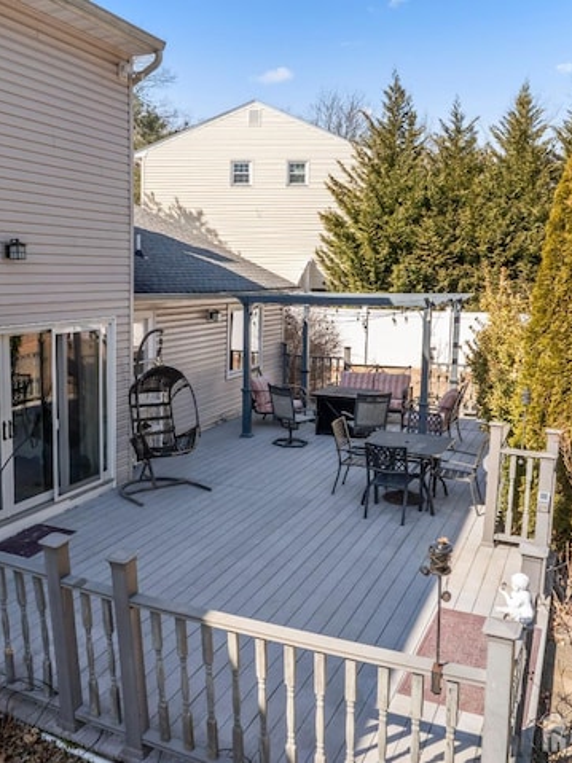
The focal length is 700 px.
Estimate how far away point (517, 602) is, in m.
3.613
